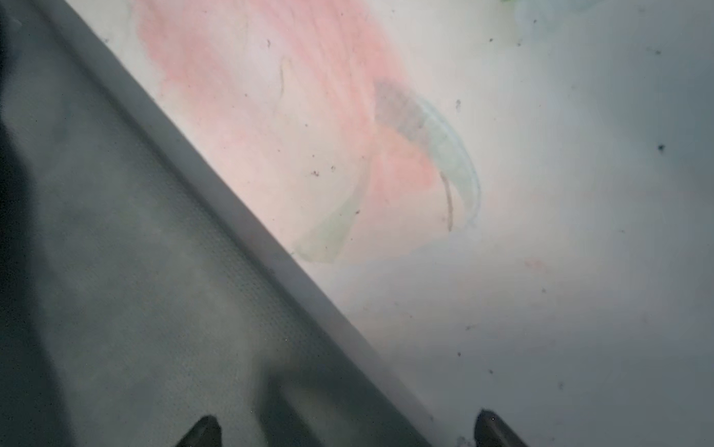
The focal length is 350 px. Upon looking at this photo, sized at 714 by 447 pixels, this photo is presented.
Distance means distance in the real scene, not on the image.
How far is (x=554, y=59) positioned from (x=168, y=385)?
0.541 ft

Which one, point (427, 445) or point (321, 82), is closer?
point (427, 445)

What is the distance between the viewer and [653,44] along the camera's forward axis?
125mm

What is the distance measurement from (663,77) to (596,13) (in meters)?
0.03

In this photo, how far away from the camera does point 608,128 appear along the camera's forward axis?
0.399 feet

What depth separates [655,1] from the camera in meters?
0.13

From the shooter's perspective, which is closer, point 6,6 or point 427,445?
point 427,445

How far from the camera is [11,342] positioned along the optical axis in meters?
0.10

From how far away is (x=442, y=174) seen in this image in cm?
12.0

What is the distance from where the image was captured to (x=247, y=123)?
12.5 cm

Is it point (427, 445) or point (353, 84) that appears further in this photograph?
point (353, 84)

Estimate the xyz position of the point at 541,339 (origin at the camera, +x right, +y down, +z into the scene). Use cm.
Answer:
(5.8, 3.5, 11.2)

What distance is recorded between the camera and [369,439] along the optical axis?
10.4 centimetres

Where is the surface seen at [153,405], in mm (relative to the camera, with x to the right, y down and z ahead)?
(-65, 54, 106)

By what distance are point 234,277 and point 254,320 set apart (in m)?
0.01

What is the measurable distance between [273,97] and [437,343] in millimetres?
98

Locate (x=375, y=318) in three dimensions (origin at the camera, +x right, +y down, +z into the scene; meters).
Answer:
(0.006, 0.030, 0.114)

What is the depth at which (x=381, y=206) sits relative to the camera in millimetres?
119

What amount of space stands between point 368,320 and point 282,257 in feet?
0.12

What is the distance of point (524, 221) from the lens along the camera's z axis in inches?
4.64

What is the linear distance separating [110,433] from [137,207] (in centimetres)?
6.9
